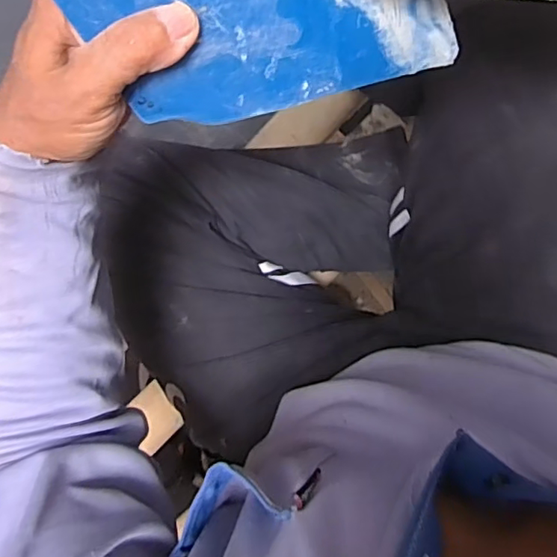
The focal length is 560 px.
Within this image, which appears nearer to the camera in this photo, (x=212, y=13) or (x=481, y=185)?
(x=212, y=13)

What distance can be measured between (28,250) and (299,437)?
22.1 cm

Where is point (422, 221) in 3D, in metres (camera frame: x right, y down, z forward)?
(0.121, -0.049, 0.470)

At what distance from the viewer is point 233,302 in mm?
519

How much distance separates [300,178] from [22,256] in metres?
0.32

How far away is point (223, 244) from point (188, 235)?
3.4 cm

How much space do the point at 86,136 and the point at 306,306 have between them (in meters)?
0.34

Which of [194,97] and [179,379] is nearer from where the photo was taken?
[194,97]

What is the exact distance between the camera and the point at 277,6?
22.8 centimetres

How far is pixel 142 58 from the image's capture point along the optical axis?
8.76 inches

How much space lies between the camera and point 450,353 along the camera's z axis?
0.41m

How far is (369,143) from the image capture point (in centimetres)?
61.3

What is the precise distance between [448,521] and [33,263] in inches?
9.28

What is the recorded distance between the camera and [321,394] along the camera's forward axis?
0.43 meters

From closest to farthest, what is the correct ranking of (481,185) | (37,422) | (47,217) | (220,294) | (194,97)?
(194,97) → (47,217) → (37,422) → (481,185) → (220,294)

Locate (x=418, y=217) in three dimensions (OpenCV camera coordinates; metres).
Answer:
(0.120, -0.053, 0.479)

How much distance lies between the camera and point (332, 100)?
598 mm

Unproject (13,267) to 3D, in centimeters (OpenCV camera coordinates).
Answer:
(-13.8, -0.7, 29.3)

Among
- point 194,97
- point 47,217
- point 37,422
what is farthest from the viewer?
point 37,422

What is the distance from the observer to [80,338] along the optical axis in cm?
33.5

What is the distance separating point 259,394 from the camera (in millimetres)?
519

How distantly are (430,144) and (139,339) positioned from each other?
32.4 cm

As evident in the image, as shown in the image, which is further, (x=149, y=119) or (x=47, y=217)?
(x=47, y=217)
